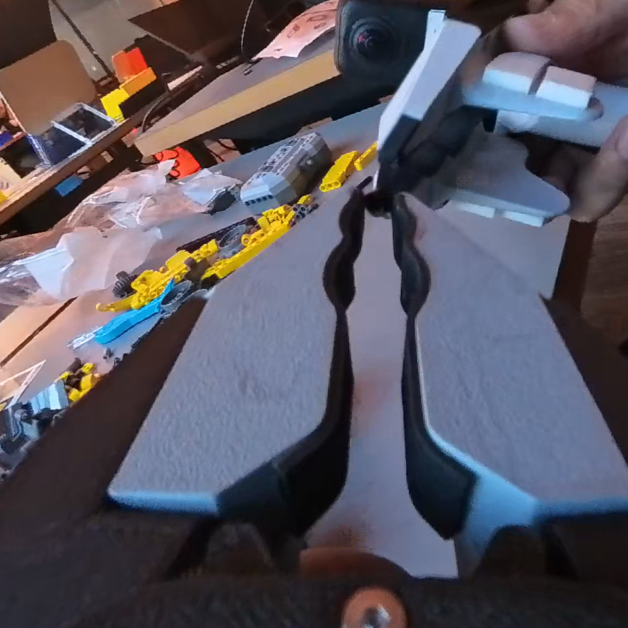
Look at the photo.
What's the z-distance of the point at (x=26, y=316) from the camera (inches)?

29.0 in

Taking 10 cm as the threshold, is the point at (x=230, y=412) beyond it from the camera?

no

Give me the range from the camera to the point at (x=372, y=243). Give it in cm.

36.9 cm

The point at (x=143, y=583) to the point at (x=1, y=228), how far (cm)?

207.1 cm

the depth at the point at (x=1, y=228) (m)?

1.864 m

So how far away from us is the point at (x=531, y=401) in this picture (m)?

0.075 m

